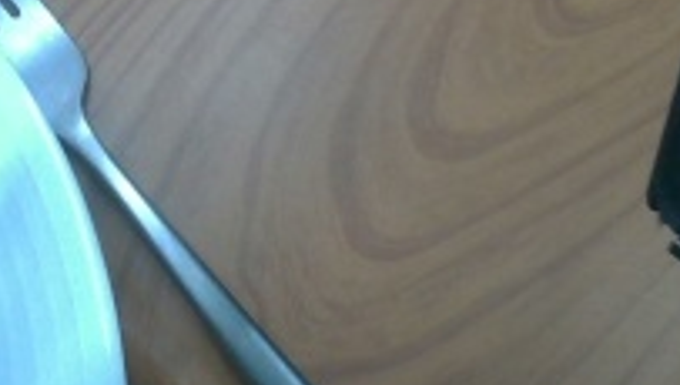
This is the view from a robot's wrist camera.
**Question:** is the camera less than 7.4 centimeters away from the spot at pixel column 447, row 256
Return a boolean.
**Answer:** False

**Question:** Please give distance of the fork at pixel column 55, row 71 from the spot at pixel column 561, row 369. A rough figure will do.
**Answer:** Around 12 centimeters.

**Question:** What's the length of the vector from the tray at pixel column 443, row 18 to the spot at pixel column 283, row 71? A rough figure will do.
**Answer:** Around 4 centimeters.

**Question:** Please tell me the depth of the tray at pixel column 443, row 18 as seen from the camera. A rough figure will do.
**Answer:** Around 17 centimeters.

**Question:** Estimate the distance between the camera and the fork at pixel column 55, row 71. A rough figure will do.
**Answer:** Around 14 centimeters.

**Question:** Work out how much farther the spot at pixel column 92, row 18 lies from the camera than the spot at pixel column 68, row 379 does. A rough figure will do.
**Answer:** Around 4 centimeters.

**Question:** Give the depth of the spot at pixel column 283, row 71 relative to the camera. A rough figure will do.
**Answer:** Around 16 centimeters.

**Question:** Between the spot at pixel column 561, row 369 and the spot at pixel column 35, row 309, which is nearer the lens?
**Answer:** The spot at pixel column 35, row 309.

